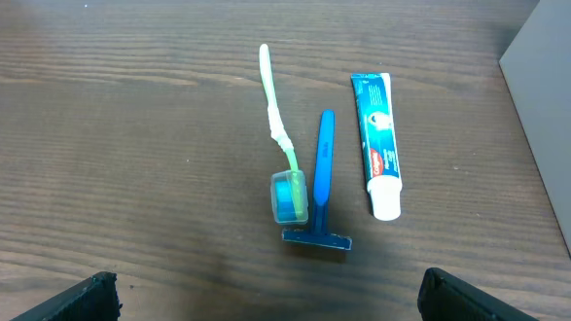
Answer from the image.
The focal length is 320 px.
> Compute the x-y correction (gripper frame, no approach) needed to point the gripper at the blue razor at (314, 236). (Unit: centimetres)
Move the gripper 3.3 cm to the right and 4.7 cm down.
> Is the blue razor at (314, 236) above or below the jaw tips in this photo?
The blue razor at (314, 236) appears above the jaw tips in the photo.
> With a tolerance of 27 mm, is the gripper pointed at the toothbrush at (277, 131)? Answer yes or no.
Yes.
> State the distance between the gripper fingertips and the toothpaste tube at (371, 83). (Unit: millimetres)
Around 214 mm, I'd say.
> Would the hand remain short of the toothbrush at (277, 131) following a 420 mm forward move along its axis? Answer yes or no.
No.
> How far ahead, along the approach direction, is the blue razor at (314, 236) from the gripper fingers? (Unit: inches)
3.5 in forward.
